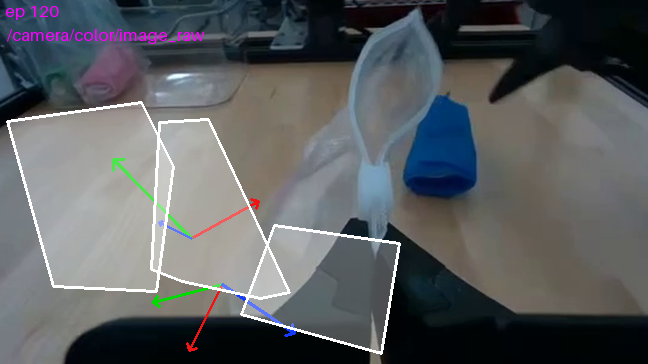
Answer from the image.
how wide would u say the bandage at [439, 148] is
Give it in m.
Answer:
0.048
